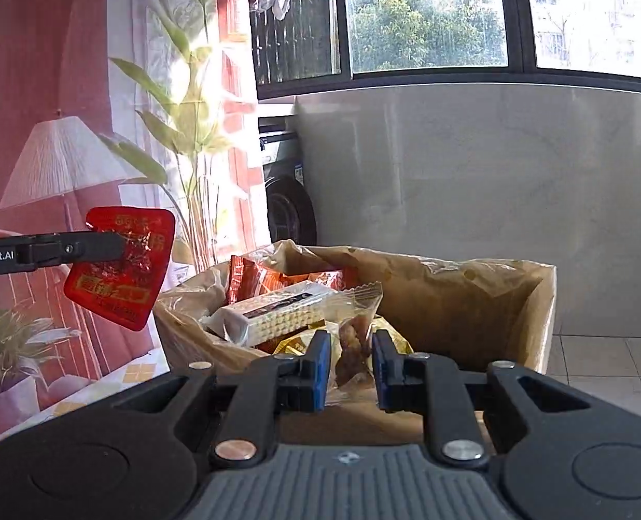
Checking: how far is the spot at pixel (x=634, y=81) from my camera right now (centimeters)? -> ~99.3 centimeters
Depth to the spot at pixel (x=310, y=19), please. Give it in centimeters. -> ~151.3 centimeters
At what distance from the camera does the spot at pixel (x=531, y=141) appear (centimeters)? -> ~116.6 centimeters
How far does the spot at pixel (x=445, y=413) lie from the point of view of this shot (centimeters)? -> ~6.7 centimeters
Which of the spot at pixel (x=594, y=198) or the spot at pixel (x=128, y=33) is the shorter distance from the camera? -> the spot at pixel (x=128, y=33)
